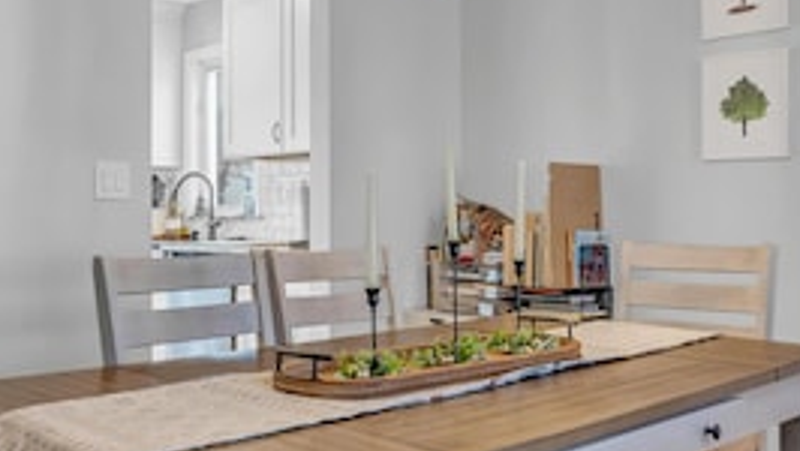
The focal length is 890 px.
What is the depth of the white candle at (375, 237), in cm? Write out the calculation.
Edges: (375, 174), (374, 287)
Actual size ≈ 19.2 cm
Size in the image = √((375 - 374)² + (287 - 174)²) = 113 px
Depth = focal length × actual size / size in the image = 890 × 19.2 / 113 = 151.2 cm
